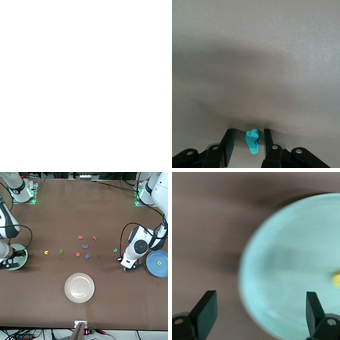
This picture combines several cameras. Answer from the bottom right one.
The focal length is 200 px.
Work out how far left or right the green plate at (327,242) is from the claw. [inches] That's 2.8 inches right.
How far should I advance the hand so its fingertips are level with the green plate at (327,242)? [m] Close to 0.077 meters.
